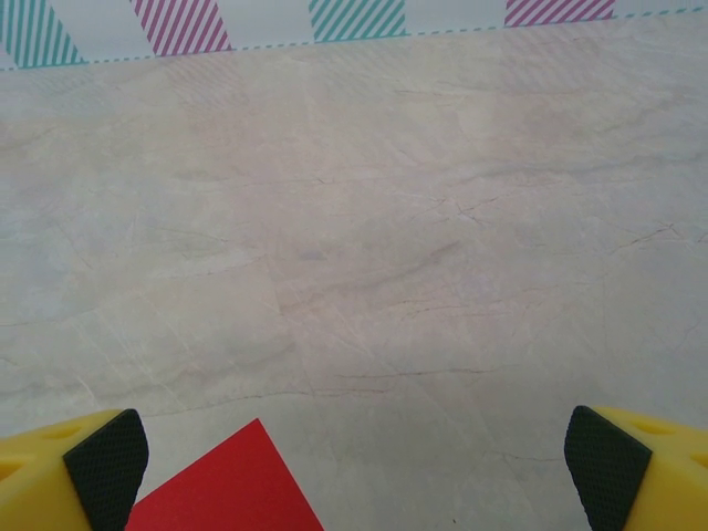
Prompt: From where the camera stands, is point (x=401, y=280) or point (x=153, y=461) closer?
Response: Point (x=153, y=461).

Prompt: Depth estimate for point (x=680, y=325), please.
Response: Approximately 7.0 inches.

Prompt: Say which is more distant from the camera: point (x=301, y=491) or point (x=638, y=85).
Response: Point (x=638, y=85).

